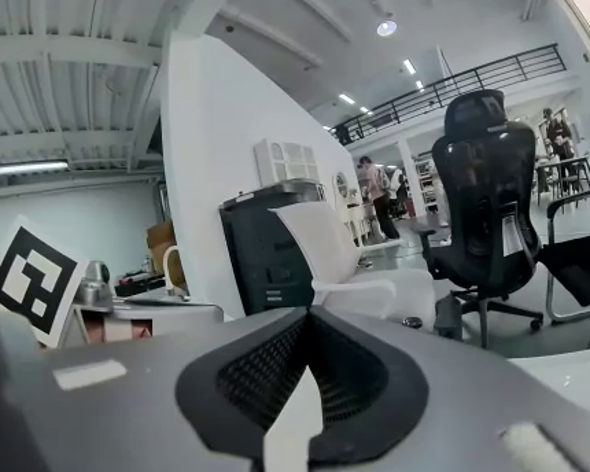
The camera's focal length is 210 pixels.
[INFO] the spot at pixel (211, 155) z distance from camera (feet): 3.9
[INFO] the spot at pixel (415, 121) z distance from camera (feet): 13.6
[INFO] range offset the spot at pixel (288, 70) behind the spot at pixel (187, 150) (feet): 12.9
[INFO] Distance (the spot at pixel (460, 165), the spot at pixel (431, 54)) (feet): 19.6
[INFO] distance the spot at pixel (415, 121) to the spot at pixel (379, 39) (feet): 8.1
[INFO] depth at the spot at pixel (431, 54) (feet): 11.4
